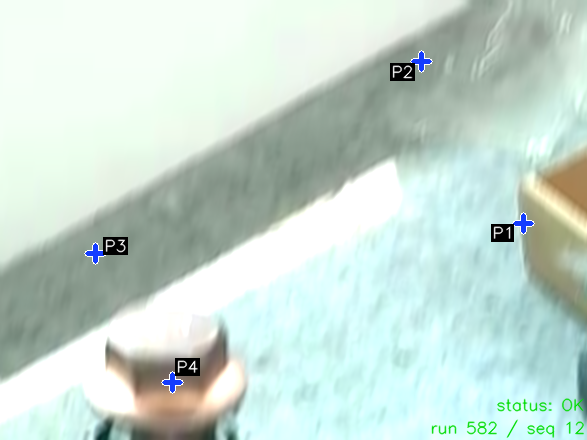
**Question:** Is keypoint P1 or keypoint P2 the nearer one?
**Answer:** Keypoint P1

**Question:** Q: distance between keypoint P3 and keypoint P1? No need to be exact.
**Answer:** 0.24 meters

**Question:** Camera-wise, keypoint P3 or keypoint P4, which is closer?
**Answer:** Keypoint P4

